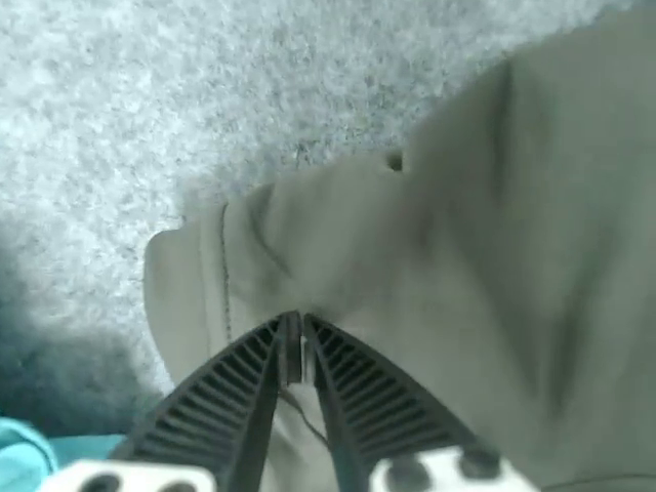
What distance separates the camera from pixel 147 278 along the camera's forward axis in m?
0.164

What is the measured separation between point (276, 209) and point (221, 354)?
0.057 metres

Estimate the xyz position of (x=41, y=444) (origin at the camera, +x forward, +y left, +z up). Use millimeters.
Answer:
(139, 86, -59)

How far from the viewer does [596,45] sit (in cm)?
14.1

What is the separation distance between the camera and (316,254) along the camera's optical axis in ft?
0.488

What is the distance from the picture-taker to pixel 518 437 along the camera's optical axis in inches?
5.65

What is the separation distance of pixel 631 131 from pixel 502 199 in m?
0.043

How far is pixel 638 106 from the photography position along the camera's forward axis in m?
0.138

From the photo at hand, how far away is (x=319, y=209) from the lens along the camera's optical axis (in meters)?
0.148

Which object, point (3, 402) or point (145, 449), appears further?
point (3, 402)

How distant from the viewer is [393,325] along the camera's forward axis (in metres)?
0.147

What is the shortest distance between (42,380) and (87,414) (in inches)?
0.83

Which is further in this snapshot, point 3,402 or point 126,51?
point 3,402

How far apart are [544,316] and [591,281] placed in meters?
0.017

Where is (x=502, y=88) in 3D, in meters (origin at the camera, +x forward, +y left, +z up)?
(0.144, -0.055, 0.049)

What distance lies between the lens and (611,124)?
0.462ft

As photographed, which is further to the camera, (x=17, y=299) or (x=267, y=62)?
(x=17, y=299)
